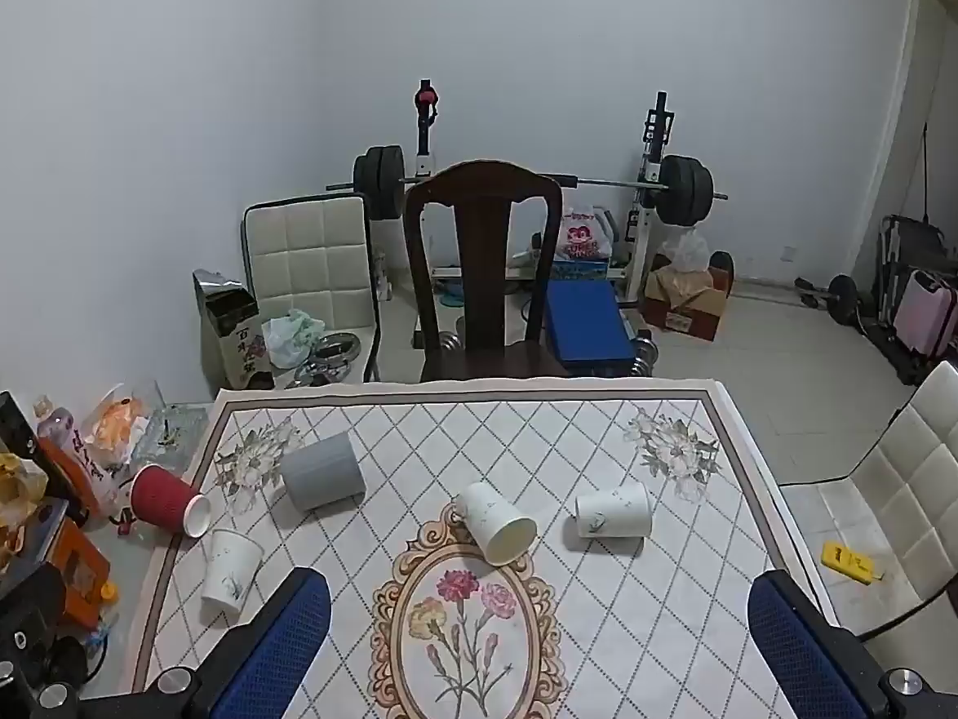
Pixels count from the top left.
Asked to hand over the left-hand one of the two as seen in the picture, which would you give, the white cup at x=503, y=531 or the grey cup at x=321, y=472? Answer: The grey cup.
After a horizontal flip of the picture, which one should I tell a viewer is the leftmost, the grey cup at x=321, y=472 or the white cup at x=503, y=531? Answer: The white cup.
